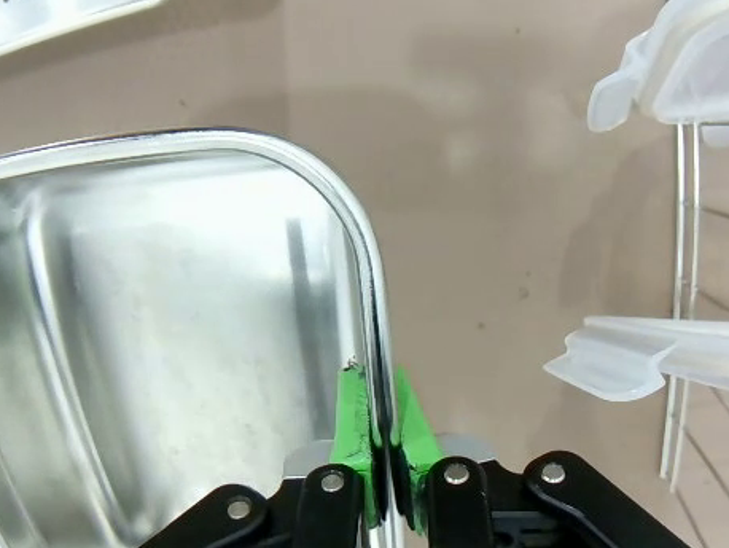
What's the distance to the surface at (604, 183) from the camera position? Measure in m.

Around 0.244 metres.

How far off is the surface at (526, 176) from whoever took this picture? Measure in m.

Around 0.252 metres.

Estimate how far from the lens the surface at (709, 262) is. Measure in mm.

Around 236 millimetres.

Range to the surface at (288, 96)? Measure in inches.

Around 10.8 inches.

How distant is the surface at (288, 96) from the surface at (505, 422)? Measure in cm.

Around 19.3 centimetres.

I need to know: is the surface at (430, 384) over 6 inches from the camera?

Yep.

